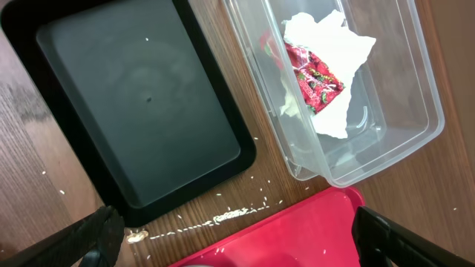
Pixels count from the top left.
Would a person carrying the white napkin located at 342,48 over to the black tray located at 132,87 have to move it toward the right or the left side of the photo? left
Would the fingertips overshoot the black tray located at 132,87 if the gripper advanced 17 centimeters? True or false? False.
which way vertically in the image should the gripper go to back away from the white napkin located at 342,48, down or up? down
